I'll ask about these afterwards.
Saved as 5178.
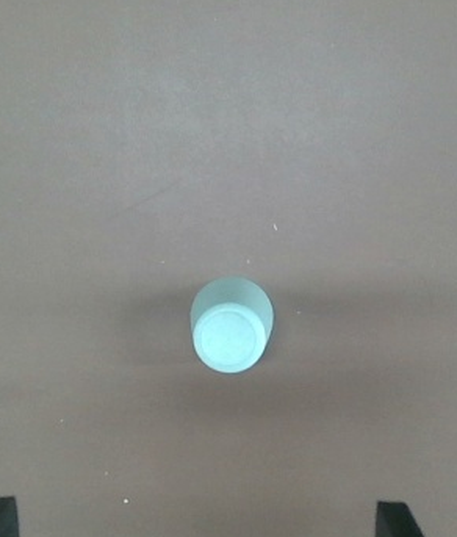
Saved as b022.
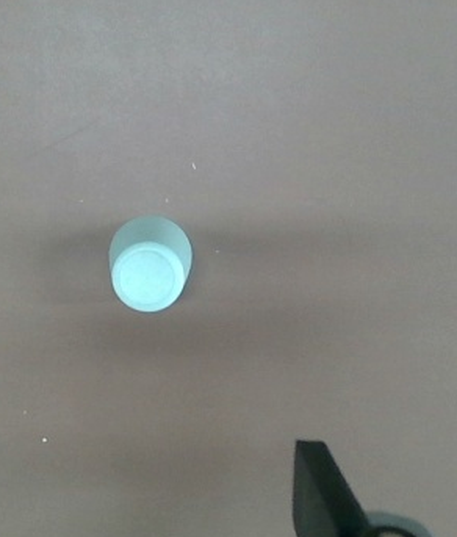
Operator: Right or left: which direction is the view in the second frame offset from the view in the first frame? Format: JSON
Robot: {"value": "right"}
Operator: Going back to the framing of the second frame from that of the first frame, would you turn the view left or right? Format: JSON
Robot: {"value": "right"}
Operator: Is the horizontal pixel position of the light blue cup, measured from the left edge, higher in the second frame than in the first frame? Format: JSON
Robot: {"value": "no"}
